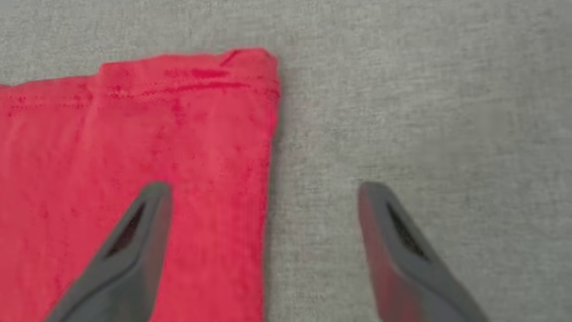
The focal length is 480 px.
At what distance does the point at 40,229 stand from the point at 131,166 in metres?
0.053

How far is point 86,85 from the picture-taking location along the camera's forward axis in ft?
0.758

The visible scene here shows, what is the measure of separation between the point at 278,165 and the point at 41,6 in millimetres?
175

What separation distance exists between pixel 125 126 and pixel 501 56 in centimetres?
16.5

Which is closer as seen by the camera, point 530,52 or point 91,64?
point 530,52

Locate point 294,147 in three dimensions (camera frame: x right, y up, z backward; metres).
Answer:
(0.003, 0.006, -0.198)

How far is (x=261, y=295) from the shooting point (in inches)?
7.14

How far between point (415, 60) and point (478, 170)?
5.2 cm

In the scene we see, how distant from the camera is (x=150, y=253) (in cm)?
8.6

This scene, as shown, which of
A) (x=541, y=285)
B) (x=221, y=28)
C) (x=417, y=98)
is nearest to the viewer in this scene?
(x=541, y=285)

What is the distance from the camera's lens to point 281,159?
0.647 feet

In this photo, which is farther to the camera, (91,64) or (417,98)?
(91,64)

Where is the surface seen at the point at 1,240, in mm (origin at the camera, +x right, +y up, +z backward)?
(-136, -38, -215)

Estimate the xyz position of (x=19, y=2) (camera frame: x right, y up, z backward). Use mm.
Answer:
(-156, 93, -265)

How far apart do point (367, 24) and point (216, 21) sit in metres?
0.072

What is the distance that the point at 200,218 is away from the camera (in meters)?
0.196

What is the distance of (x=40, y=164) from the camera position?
0.222 meters

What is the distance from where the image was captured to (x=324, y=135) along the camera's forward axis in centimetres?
19.6

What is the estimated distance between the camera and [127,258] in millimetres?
81

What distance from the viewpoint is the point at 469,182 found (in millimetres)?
180

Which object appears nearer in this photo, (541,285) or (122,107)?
(541,285)

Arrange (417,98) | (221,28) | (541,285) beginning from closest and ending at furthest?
(541,285), (417,98), (221,28)

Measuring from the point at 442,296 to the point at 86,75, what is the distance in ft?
0.693
